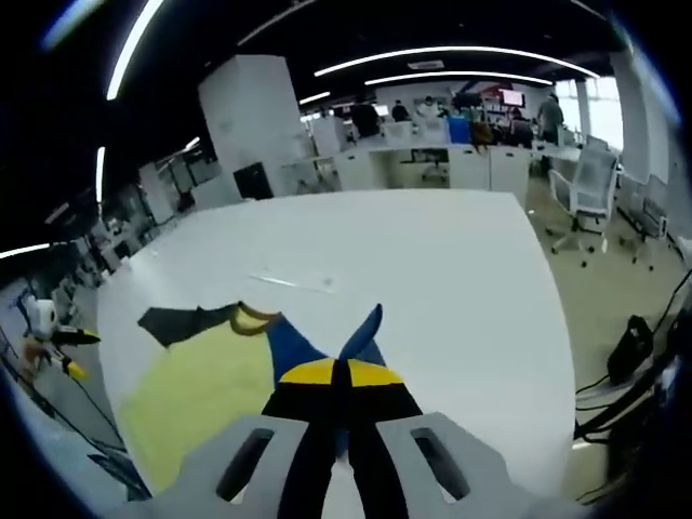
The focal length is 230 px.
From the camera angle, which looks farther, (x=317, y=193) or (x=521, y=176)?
(x=317, y=193)

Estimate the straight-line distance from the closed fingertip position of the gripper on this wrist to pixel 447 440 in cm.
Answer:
8.5

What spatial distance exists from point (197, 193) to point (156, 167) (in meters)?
3.880

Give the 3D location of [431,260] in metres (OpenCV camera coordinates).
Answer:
(0.198, 0.002, 0.478)

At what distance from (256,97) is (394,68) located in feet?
13.813

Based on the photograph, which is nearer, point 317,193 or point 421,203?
point 421,203

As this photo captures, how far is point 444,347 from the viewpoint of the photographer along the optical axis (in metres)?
0.299

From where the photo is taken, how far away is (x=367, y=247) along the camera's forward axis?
0.583m

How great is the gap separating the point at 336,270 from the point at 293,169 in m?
2.864

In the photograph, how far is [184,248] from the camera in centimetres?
99.2

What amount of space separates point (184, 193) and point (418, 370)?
6.022 meters

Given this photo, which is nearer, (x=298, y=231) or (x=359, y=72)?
(x=298, y=231)

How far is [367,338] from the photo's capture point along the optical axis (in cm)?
13.1

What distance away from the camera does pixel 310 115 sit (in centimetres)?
512.6

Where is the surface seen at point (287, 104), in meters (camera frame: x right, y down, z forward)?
(-0.841, -2.374, 2.853)

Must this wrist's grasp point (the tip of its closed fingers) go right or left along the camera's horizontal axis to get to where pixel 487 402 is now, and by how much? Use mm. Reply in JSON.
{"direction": "right", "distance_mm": 174}

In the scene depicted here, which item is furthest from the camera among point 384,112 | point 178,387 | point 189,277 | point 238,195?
point 384,112

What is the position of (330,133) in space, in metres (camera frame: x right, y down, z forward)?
(-0.127, -1.363, 2.215)

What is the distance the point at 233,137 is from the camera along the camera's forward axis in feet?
8.732

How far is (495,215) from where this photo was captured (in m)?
0.567

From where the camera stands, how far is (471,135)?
1650mm

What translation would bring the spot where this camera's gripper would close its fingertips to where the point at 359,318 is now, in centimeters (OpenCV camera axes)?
(1.9, 4.9, 26.5)

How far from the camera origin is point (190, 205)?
15.237 ft

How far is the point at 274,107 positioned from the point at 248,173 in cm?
113.2

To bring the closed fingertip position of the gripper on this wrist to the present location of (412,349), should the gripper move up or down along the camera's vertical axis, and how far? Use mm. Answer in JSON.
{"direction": "down", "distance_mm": 80}

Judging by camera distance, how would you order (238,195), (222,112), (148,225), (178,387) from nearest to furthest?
(178,387)
(238,195)
(222,112)
(148,225)

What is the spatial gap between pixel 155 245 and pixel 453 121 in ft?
9.127
